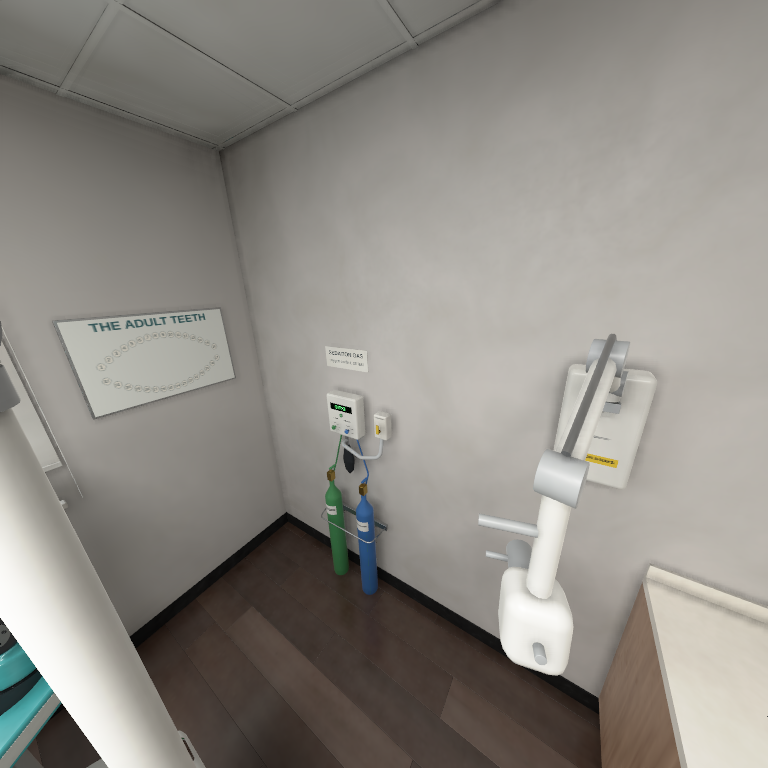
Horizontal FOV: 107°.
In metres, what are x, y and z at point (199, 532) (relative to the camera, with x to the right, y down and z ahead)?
(-1.236, 0.995, 1.886)

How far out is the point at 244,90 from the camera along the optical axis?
1151mm

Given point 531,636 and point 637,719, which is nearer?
point 531,636

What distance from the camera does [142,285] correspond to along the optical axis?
144.4cm

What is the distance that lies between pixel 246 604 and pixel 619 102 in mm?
2939

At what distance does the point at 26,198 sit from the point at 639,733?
2.882 m

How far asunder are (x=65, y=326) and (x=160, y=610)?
1.744 meters

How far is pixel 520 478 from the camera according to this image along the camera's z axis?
48.06 inches

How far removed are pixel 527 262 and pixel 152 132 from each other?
1.878 metres

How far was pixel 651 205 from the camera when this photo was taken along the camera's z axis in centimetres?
77.9

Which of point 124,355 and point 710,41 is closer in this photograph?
point 710,41

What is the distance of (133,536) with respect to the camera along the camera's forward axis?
5.174 ft

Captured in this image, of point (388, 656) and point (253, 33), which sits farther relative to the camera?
point (388, 656)

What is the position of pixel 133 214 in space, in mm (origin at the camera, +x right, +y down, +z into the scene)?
(-1224, -828, 1375)

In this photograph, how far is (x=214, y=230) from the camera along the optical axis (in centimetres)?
168.4

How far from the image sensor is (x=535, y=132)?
2.839 ft

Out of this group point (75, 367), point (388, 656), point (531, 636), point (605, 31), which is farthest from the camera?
point (388, 656)

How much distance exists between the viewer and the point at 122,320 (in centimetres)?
138.9

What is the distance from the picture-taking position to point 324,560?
7.098 ft

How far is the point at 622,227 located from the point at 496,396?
65.9 centimetres

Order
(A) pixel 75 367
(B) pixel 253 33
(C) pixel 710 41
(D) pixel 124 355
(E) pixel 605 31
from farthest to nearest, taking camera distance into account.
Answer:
(D) pixel 124 355
(A) pixel 75 367
(B) pixel 253 33
(E) pixel 605 31
(C) pixel 710 41

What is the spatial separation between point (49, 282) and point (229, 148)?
3.681 feet

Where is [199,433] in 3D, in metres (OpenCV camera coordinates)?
(-1.173, 0.315, 1.789)
